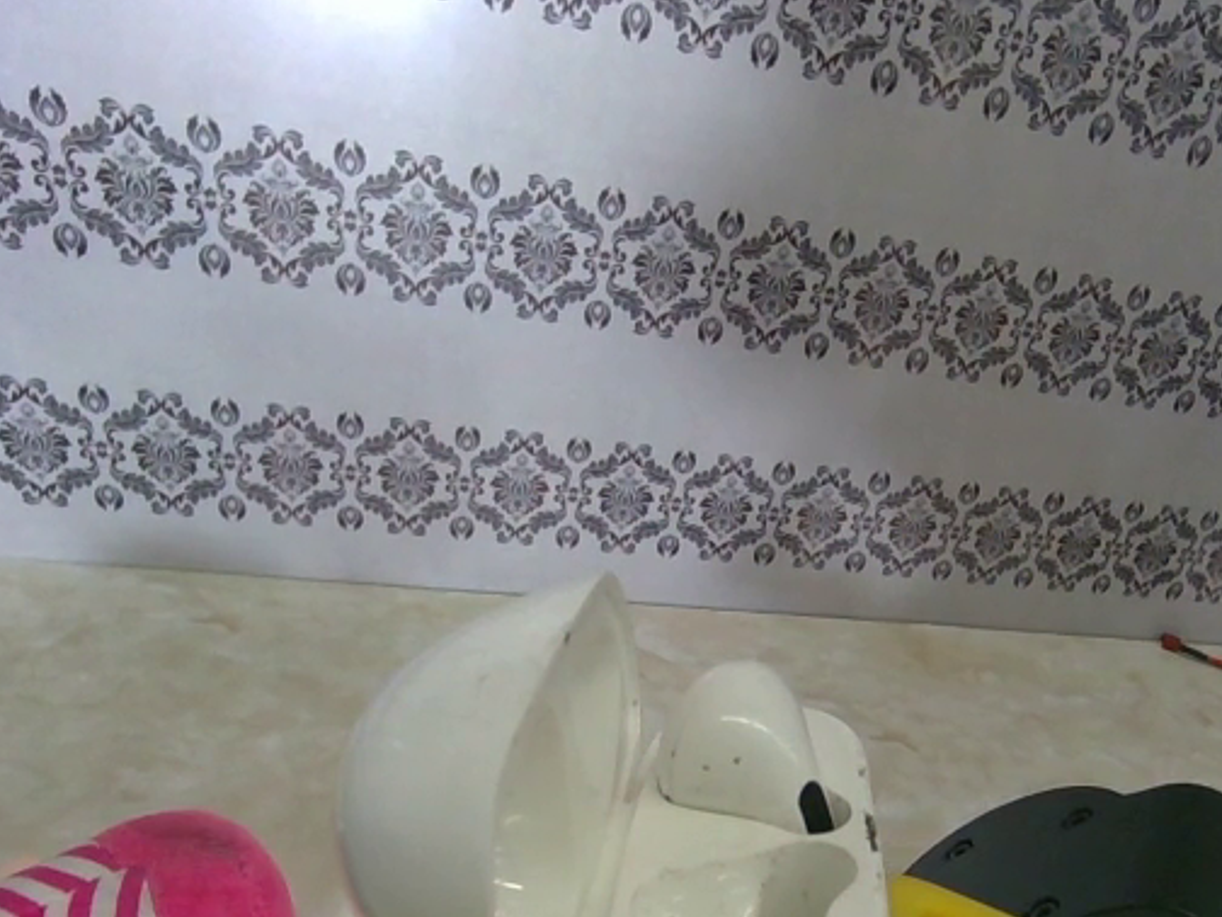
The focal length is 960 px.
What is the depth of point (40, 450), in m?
0.481
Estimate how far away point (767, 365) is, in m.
0.524
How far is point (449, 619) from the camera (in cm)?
54.3
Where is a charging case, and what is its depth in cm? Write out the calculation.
Location: (527, 874)
Edge pixels: (347, 864), (881, 864)
Span in pixels = 881 − 347 = 534 px
Real span ≈ 3.7 cm
Distance = focal length × real span ÷ span in pixels = 960 × 3.7 ÷ 534 = 6.7 cm
